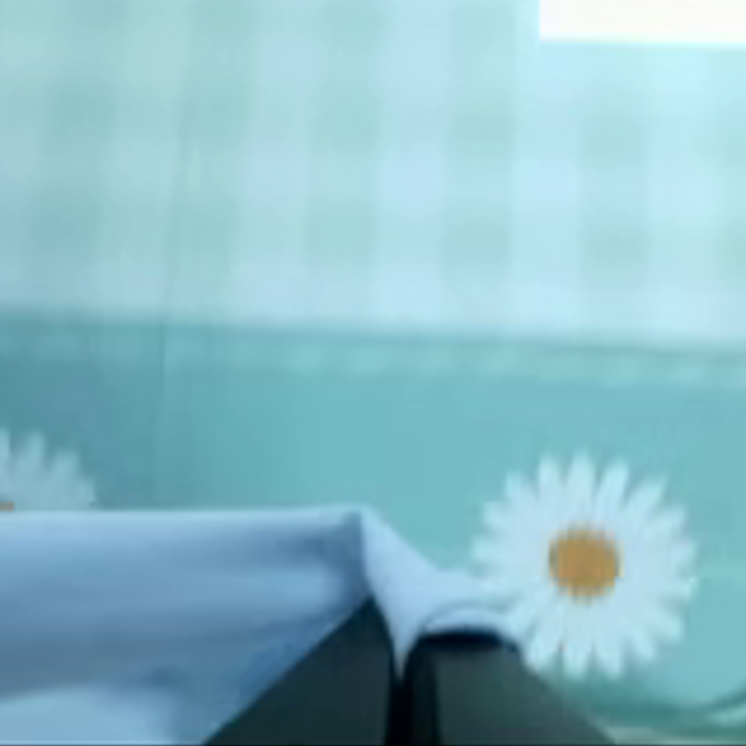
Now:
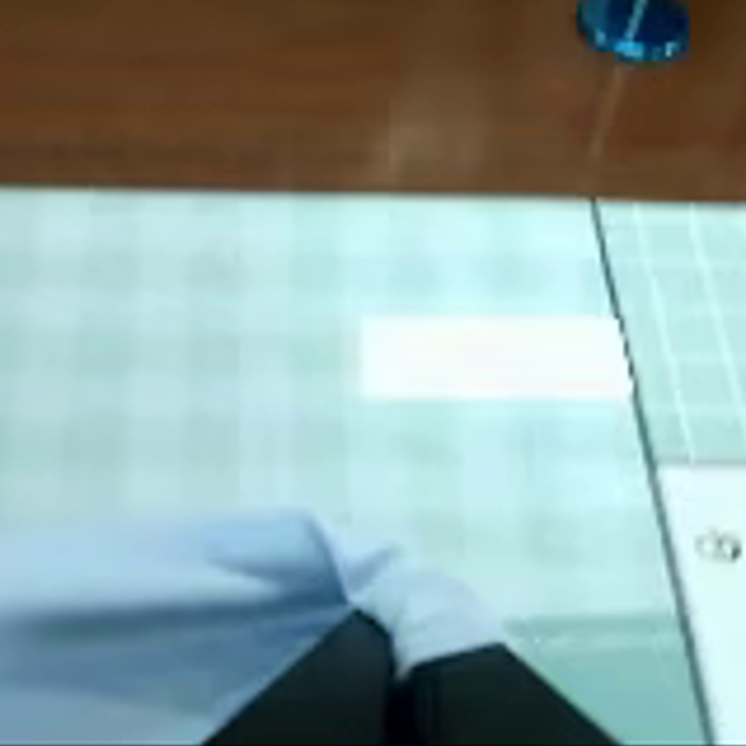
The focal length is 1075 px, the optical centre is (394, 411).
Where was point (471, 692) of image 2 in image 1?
on the gripper
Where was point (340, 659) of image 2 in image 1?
on the gripper
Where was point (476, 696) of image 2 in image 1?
on the gripper
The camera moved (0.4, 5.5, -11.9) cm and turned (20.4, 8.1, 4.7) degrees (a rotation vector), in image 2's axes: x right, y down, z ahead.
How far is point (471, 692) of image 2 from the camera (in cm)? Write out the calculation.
Same point in image 1: it moves with the camera, so can't triangulate
Depth ≈ 14.9 cm
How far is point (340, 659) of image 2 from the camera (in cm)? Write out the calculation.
Same point in image 1: it moves with the camera, so can't triangulate
Depth ≈ 15.9 cm
